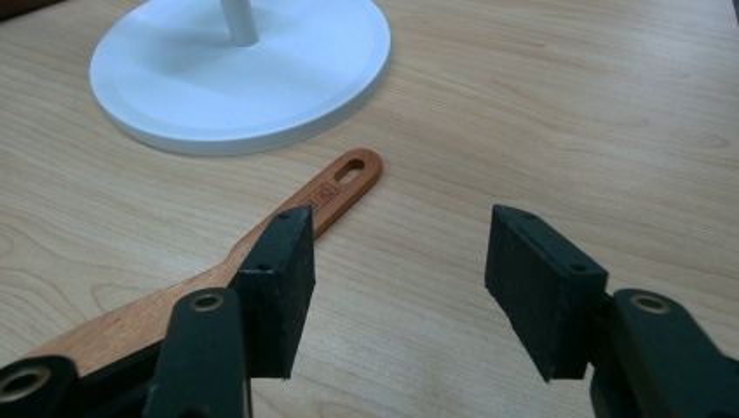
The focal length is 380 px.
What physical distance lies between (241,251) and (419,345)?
89 millimetres

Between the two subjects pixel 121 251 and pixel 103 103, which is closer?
pixel 121 251

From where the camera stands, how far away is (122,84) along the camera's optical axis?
0.243m

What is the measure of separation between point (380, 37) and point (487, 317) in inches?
8.03

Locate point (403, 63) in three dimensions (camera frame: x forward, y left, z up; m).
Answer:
(0.270, -0.025, 0.104)

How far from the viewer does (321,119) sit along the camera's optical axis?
0.735ft

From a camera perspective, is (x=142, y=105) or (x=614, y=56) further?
(x=614, y=56)

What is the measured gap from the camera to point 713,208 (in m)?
0.196

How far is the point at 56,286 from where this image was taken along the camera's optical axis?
17.3cm

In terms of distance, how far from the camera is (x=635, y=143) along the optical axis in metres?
0.224

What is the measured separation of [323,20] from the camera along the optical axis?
0.284 metres

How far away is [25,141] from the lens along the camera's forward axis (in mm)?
227

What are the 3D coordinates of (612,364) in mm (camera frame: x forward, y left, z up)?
(65, -42, -27)

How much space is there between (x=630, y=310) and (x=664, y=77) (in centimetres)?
27.4

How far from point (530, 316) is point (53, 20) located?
0.411 meters

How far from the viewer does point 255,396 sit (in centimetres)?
14.6
